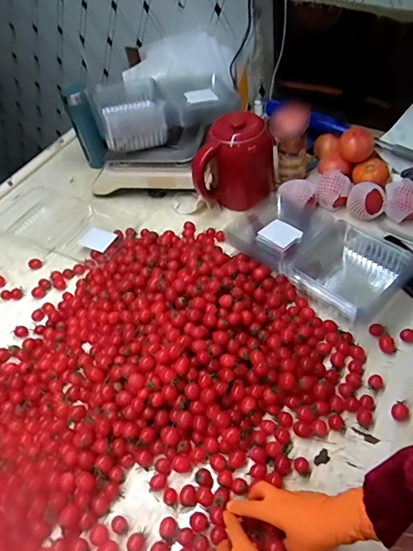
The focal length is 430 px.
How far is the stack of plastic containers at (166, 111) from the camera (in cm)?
111.5
